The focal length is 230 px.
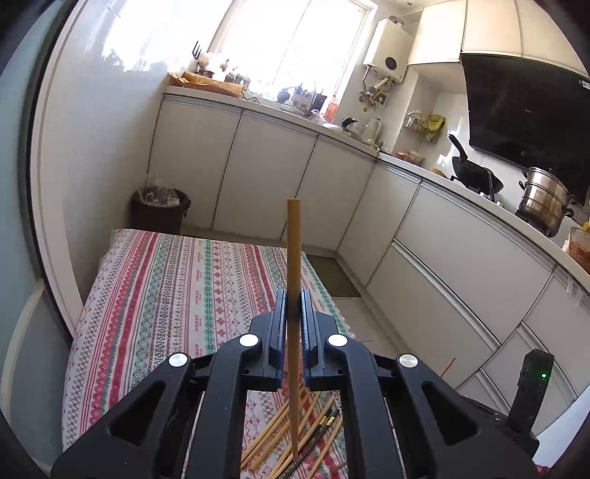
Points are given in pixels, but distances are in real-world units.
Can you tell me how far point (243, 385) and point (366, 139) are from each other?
184.1 cm

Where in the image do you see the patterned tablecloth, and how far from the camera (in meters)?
(177, 295), 0.446 meters

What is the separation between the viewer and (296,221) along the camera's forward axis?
10.7 cm

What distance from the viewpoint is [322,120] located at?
1450mm

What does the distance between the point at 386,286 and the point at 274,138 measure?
0.918 metres

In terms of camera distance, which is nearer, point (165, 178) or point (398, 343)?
point (398, 343)

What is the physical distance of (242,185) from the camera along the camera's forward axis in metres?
1.159

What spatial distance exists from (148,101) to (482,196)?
135.2 centimetres

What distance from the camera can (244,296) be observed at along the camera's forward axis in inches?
20.71

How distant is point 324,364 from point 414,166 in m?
1.079

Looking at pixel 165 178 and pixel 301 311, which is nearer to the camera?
pixel 301 311

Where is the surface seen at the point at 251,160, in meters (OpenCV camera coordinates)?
(-0.223, -0.413, 1.104)

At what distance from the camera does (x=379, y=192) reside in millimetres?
1165

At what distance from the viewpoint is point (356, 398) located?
0.164ft

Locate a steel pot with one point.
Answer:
(546, 203)

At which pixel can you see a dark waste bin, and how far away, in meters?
(160, 210), 0.851 meters

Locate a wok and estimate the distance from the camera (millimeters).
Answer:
(476,173), 768 millimeters

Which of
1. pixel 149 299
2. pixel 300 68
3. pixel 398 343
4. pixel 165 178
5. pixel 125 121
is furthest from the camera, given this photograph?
pixel 300 68

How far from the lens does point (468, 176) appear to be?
32.36 inches

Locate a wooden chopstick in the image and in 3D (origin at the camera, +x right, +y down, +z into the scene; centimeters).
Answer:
(294,251), at (0.0, 0.5, 10.8)

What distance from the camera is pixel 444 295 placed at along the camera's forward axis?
699mm

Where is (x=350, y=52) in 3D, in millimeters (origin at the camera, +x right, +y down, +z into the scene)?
(471, -1618, 1404)
